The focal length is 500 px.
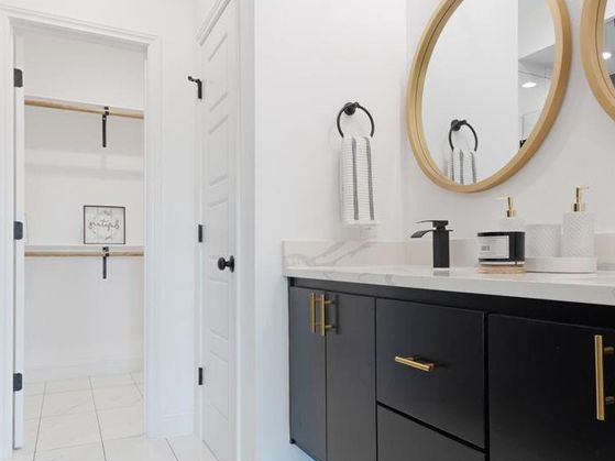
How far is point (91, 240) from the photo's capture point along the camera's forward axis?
4.06 m

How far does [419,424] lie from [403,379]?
117mm

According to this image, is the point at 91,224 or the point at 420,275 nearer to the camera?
the point at 420,275

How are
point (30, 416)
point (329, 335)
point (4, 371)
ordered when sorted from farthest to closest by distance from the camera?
point (30, 416), point (4, 371), point (329, 335)

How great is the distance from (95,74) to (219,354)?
2739 millimetres

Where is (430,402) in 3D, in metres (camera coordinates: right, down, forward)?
(0.29, 0.41, 1.17)

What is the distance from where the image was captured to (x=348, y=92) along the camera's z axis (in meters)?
2.08

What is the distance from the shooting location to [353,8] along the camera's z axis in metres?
2.10

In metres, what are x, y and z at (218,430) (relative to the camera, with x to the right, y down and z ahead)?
(-0.42, 0.95, 2.37)

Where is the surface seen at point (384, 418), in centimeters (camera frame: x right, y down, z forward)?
(21, 51, 135)

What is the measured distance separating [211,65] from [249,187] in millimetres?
933

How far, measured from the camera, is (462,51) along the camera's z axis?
6.22ft

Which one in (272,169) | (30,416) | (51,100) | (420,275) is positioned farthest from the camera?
(51,100)

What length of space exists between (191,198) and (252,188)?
1.05 meters

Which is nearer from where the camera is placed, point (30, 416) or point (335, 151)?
point (335, 151)

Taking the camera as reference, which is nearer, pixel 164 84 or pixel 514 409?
pixel 514 409

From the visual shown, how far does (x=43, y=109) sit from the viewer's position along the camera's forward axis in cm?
399

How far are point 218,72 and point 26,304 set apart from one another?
8.37ft

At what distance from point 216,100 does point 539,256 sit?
66.3 inches

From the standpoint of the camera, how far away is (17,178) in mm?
2587

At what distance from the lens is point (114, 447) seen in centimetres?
256

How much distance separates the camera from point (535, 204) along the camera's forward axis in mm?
1571

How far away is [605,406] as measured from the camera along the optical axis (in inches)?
30.5
